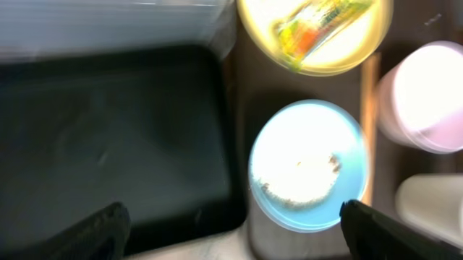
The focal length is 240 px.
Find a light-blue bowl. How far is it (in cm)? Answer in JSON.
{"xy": [312, 125], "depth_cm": 27.3}
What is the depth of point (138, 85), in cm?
25.0
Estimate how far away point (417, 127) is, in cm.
30.0
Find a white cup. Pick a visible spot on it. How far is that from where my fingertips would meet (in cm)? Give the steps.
Where the fingertips would meet: at (230, 213), depth ≈ 9.5 cm
White cup: at (420, 92), depth ≈ 30.5 cm
Forward = object depth - fingertip depth = 30.5 - 9.5 = 21.0 cm
Right of the fingertips ≈ 24.6 cm
Down from the fingertips ≈ -8.3 cm
Distance = sqrt(forward^2 + right^2 + down^2) = sqrt(21.0^2 + 24.6^2 + (-8.3)^2) = 33.4 cm
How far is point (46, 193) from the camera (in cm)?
22.7
